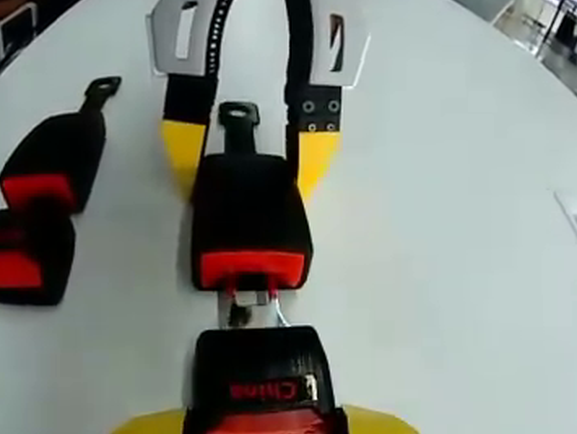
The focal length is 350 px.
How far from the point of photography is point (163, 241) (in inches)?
6.56

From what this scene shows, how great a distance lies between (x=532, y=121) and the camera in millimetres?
405

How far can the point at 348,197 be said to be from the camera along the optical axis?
0.692 feet

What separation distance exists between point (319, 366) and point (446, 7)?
111.0cm

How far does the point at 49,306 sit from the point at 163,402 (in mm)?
71

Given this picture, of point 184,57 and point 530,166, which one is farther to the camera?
point 530,166

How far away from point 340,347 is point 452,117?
0.28 meters

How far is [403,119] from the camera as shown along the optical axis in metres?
0.29

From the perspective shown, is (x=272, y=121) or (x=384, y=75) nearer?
(x=272, y=121)

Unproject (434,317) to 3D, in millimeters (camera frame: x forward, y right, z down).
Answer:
(167, 79, 51)

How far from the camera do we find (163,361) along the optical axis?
0.421 ft

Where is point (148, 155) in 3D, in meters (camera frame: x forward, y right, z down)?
(0.207, -0.088, -0.042)

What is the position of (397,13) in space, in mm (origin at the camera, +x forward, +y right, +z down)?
(580, 224, -409)

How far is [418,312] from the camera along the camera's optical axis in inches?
6.57

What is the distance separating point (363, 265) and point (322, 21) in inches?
4.92

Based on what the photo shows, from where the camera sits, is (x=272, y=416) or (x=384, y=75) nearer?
(x=272, y=416)

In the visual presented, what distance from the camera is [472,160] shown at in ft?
0.91

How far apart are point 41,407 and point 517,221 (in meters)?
0.33

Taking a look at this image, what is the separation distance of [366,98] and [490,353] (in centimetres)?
23.5

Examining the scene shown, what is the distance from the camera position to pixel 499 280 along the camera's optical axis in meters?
0.19

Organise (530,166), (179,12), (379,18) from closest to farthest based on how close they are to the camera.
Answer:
(179,12)
(530,166)
(379,18)

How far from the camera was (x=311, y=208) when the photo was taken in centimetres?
19.8

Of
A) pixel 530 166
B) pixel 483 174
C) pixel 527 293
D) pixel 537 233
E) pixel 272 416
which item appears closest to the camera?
pixel 272 416
